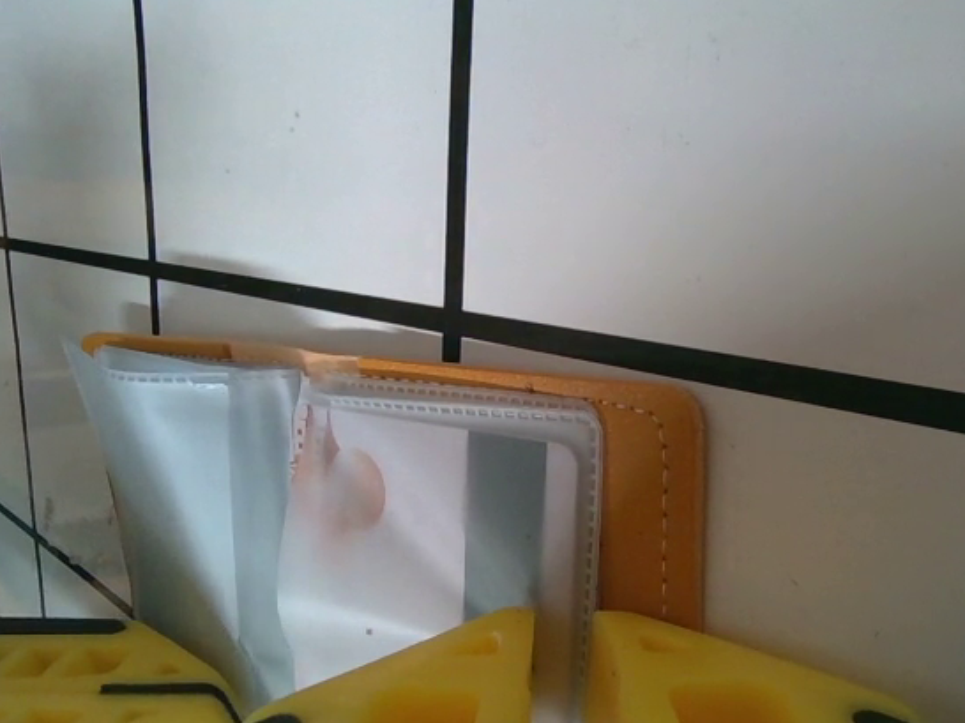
> How much do the fingers need to go left or right to get in line with the open card holder at (x=653, y=487) (millimetres)?
right by 8 mm
